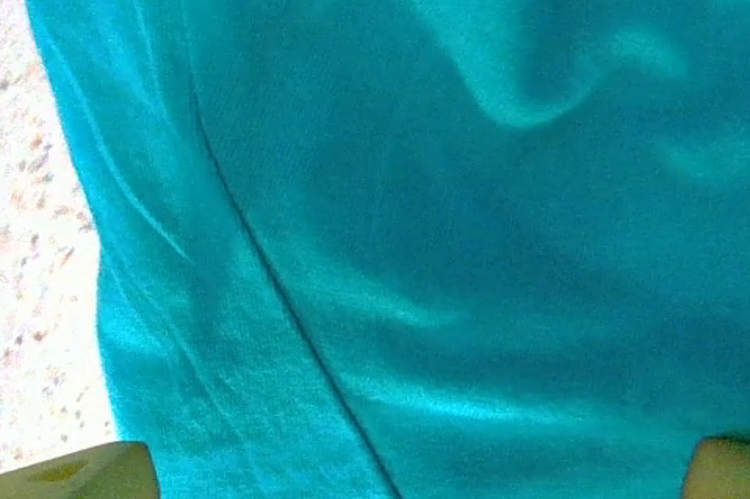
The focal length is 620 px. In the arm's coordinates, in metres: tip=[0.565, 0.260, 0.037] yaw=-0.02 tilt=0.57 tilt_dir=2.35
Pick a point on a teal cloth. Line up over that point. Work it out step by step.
Teal cloth: pixel (497, 175)
Going straight down, the gripper lands at: (457, 439)
Offset right in the image ≈ 0.007 m
Offset up in the image ≈ 0.045 m
Image right, in the arm's axes = (cos(yaw), sin(yaw)) = (cos(-0.02), sin(-0.02)) = (1.000, -0.020)
Image up, in the arm's axes = (-sin(yaw), cos(yaw)) = (0.020, 1.000)
Move = offset right × image right + offset up × image up = 0.007 × (1.000, -0.020) + 0.045 × (0.020, 1.000) = (0.008, 0.045) m
Goal = tip + move = (0.565, 0.260) + (0.008, 0.045) = (0.573, 0.305) m
Length of the move = √(0.008² + 0.045²) = 0.046 m
Lined up before moving (within 0.02 m)? 0.046 ≥ 0.02, so no
